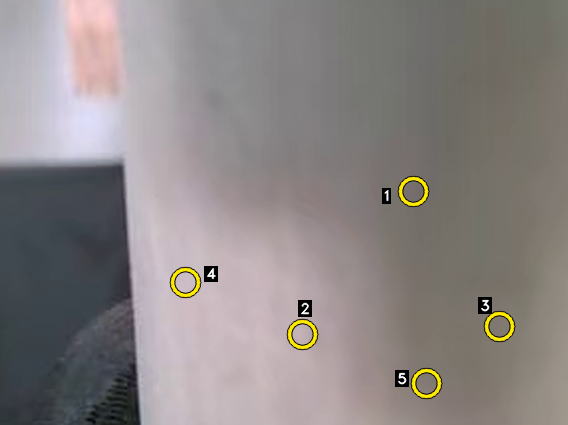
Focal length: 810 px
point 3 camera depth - 53 millimeters
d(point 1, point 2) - 12 millimeters
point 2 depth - 52 millimeters
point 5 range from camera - 52 millimeters
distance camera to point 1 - 50 millimeters
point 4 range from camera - 54 millimeters
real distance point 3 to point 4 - 21 millimeters
